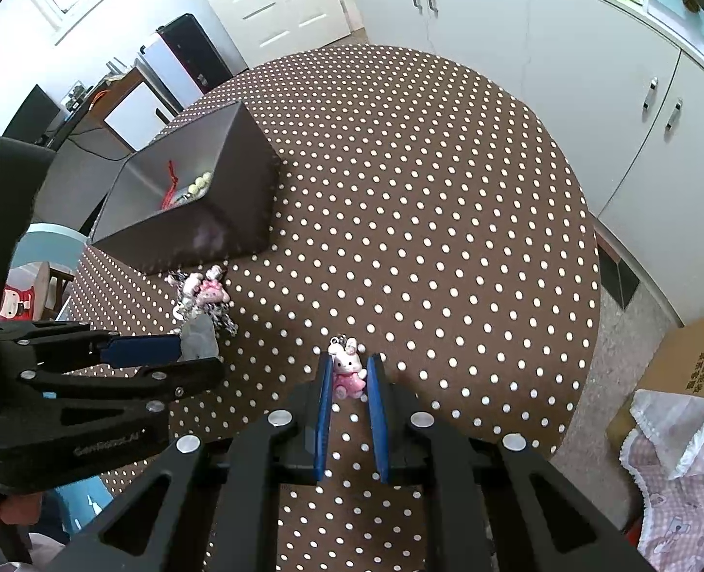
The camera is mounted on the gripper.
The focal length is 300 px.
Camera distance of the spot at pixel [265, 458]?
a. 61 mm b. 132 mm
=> a
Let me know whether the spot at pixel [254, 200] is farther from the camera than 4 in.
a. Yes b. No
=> a
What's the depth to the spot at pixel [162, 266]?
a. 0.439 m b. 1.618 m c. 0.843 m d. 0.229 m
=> d
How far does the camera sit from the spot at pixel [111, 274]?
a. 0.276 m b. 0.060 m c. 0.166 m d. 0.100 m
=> a
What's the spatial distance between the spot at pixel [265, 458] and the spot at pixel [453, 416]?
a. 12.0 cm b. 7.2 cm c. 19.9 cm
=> a
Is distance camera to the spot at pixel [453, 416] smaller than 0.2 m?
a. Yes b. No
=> a
